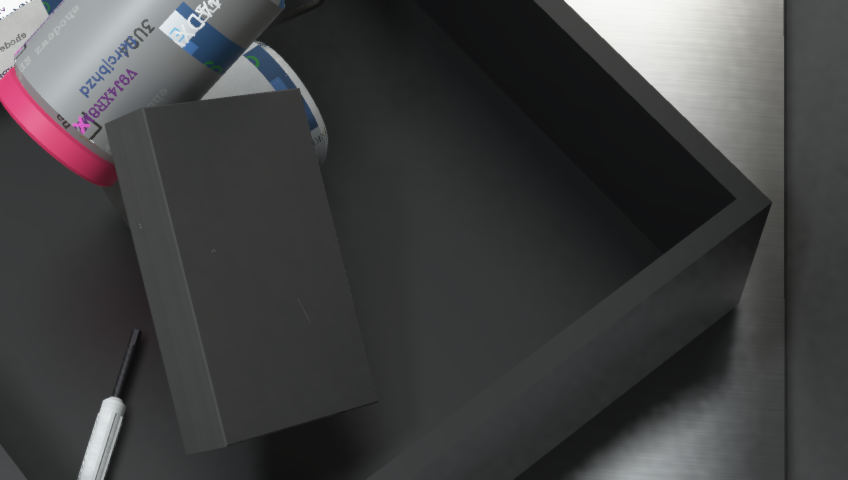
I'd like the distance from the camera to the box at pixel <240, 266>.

97.1 centimetres

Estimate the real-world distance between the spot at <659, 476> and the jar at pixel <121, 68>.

36.7 centimetres

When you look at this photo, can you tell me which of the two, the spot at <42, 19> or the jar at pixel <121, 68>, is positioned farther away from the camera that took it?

The spot at <42, 19>

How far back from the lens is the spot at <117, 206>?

110.3 centimetres

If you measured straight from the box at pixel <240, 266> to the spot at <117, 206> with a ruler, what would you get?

16.0 centimetres

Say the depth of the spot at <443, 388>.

107.0 centimetres

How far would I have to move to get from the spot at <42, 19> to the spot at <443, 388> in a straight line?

33.0 centimetres

